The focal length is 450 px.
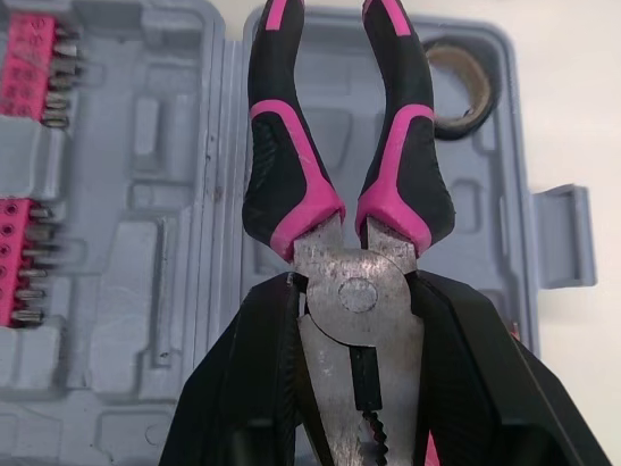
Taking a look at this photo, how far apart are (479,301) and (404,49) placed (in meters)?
0.07

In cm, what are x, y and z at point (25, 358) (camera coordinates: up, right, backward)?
(-4.3, -9.8, -15.2)

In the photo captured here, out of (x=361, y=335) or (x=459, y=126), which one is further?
(x=459, y=126)

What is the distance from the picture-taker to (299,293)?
3.44 inches

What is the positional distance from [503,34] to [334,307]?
0.17 meters

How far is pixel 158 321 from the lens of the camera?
157 mm

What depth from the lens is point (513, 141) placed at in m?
0.18

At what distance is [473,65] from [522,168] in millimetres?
52

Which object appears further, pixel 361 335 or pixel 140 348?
pixel 140 348

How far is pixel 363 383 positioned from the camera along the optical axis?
8.0 centimetres

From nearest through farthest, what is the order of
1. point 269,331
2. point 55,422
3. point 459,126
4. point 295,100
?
point 269,331, point 295,100, point 55,422, point 459,126

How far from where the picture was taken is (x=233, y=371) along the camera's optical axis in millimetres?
62

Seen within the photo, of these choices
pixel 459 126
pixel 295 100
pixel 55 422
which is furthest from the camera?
pixel 459 126

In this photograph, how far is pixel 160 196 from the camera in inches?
6.84

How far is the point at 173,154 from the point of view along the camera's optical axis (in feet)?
0.58

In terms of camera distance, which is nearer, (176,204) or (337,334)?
(337,334)

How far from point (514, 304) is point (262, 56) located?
132mm

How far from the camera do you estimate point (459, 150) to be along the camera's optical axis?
190 mm

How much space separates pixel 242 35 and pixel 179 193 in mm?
82

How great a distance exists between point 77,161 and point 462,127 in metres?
0.16

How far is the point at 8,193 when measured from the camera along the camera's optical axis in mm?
160

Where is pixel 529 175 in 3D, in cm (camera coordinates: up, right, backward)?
(2.6, 10.0, -19.9)

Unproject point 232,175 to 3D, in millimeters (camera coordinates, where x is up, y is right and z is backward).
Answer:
(22, -30, -172)
